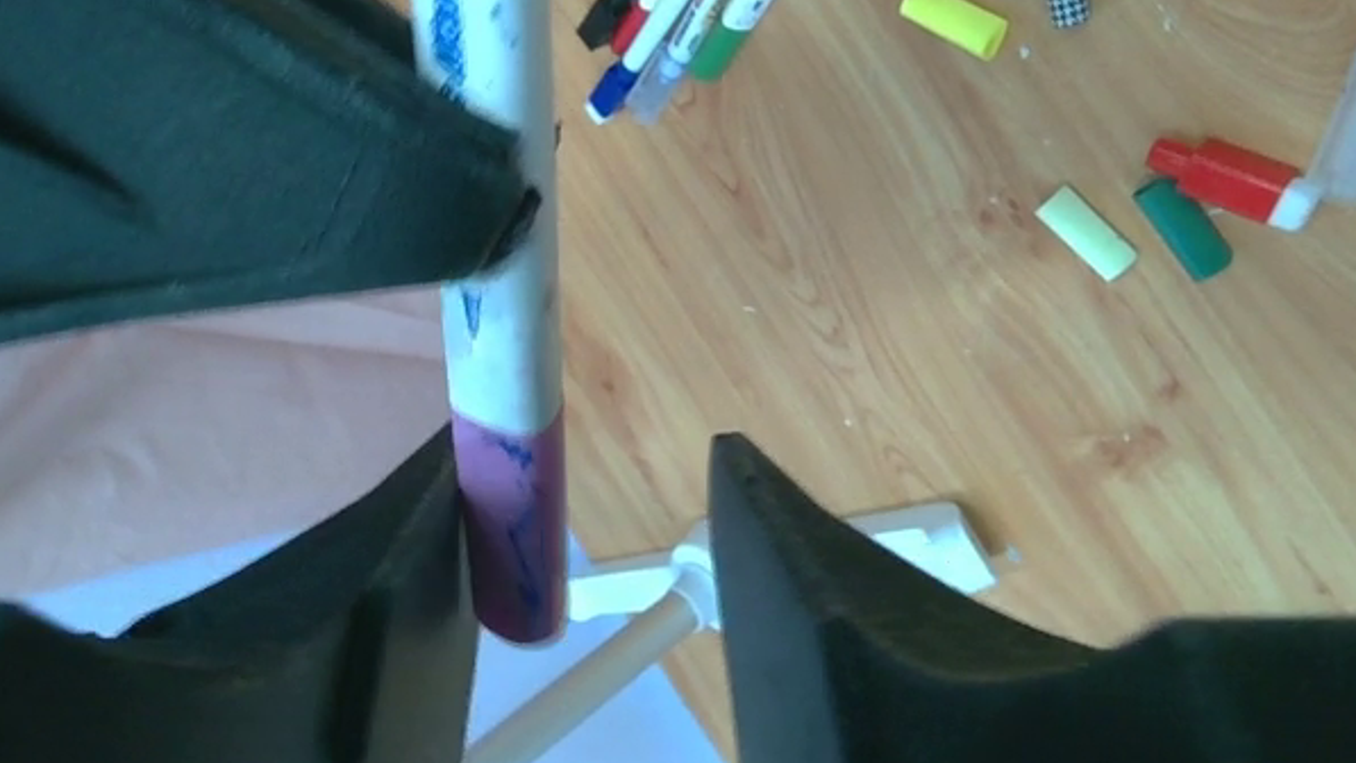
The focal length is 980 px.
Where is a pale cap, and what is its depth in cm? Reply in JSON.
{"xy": [1084, 232], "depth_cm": 29.3}
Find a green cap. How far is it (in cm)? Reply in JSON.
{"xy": [1182, 225], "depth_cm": 27.1}
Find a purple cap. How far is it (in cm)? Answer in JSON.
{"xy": [514, 523], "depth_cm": 11.3}
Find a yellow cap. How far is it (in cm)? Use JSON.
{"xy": [952, 19], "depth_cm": 29.0}
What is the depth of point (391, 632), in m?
0.079
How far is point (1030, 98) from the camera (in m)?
0.295
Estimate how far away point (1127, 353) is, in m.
0.311
